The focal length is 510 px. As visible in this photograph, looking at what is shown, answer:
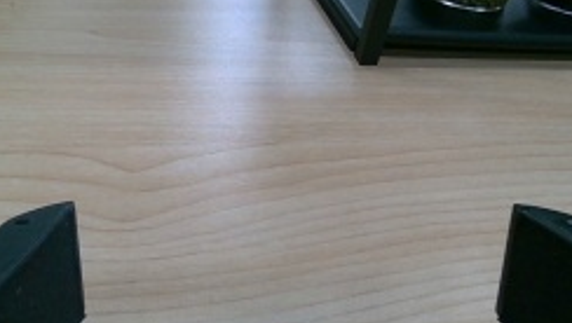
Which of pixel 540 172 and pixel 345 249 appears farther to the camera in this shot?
pixel 540 172

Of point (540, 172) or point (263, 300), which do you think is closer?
point (263, 300)

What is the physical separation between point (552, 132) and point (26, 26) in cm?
25.7

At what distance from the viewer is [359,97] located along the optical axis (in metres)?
0.243

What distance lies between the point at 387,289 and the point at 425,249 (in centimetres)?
2.4

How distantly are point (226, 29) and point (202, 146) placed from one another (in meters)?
0.104

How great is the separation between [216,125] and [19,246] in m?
0.141

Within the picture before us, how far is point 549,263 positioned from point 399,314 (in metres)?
0.067

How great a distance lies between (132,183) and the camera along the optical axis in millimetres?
175

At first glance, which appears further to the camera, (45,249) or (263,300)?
(263,300)

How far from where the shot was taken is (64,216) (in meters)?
0.084

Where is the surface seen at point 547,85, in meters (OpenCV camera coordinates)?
(0.136, -0.039, 0.280)

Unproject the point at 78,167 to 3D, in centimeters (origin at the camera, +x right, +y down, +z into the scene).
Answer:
(-7.4, 0.2, 17.7)

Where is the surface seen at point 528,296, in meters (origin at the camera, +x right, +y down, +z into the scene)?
(0.044, 0.025, 0.095)

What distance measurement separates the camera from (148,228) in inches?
6.30

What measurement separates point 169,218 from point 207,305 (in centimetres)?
3.6

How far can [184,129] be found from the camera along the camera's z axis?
20.3 cm

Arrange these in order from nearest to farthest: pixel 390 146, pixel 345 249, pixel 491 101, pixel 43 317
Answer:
pixel 43 317 → pixel 345 249 → pixel 390 146 → pixel 491 101

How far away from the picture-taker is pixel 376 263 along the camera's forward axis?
0.537 feet

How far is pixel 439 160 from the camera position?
0.213 m

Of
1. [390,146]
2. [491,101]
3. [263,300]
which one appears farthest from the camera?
[491,101]

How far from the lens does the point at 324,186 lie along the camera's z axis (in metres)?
0.190

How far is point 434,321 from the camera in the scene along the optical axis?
0.491ft
